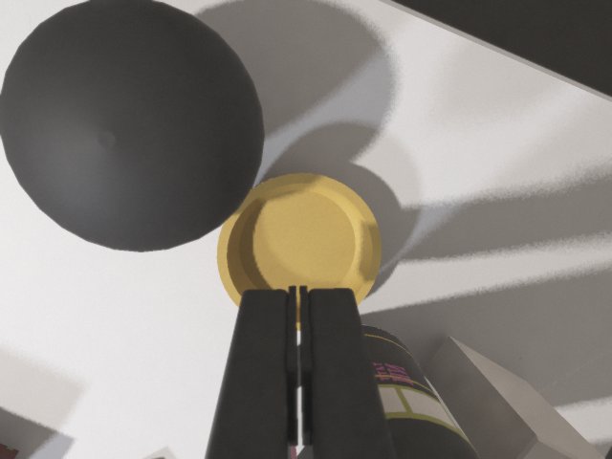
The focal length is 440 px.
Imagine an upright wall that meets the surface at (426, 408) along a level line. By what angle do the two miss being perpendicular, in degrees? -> 90°
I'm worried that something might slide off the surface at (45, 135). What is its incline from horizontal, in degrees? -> 23°
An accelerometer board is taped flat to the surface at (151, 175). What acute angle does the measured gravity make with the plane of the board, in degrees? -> 67°
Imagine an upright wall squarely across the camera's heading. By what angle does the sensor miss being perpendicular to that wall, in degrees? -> 17°
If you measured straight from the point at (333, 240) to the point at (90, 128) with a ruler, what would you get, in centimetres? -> 8 cm
